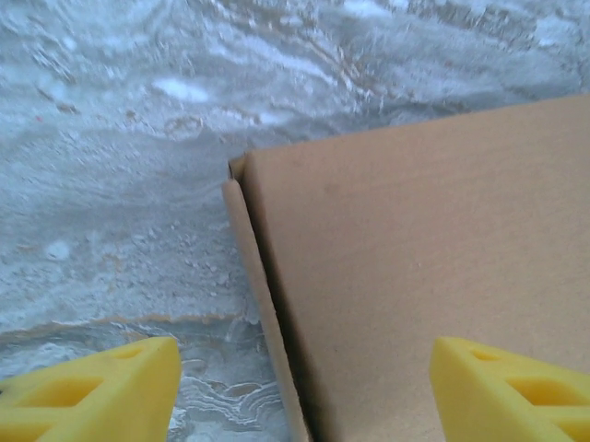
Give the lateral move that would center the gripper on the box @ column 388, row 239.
Right: 4 cm

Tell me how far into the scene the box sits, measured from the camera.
16 cm

